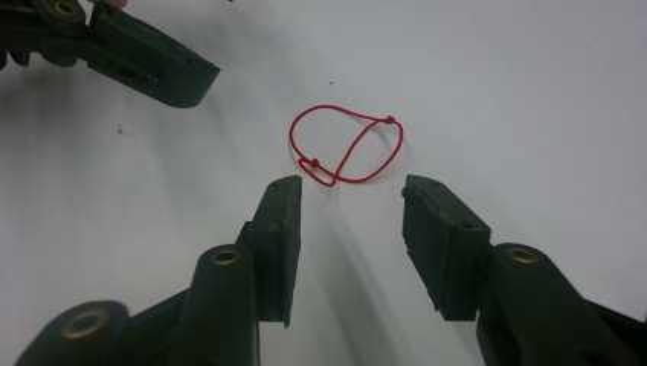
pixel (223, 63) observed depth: 8.2 in
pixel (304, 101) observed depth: 7.4 in
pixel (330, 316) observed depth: 5.1 in
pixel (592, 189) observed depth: 6.1 in
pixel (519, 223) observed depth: 5.8 in
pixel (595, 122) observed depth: 7.0 in
